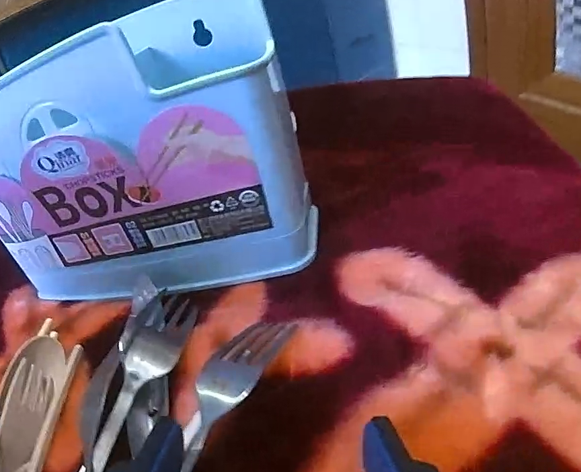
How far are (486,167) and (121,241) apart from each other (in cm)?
23.0

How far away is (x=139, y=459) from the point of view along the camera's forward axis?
0.083m

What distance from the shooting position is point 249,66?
0.152 m

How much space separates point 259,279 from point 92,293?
0.102 metres

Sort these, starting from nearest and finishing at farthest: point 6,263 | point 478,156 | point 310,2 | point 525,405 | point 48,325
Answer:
1. point 525,405
2. point 48,325
3. point 478,156
4. point 6,263
5. point 310,2

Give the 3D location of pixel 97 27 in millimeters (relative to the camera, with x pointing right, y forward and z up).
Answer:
(-71, 134, 85)

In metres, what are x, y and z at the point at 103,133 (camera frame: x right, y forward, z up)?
(-0.079, 0.162, 0.047)

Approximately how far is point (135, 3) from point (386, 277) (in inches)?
29.51

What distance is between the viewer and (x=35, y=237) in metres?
0.202

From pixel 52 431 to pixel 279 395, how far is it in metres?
0.104

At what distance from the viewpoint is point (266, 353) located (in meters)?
0.151

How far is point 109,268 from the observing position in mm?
212

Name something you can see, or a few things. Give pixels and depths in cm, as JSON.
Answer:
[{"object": "beige slotted spoon", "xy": [25, 399], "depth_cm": 14.5}, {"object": "pale blue utensil box", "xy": [146, 177], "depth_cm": 17.7}]

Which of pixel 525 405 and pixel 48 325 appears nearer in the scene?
pixel 525 405

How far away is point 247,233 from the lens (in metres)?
0.198

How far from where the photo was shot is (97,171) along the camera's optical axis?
17.2 cm

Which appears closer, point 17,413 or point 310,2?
point 17,413

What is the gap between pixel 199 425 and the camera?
5.11 inches
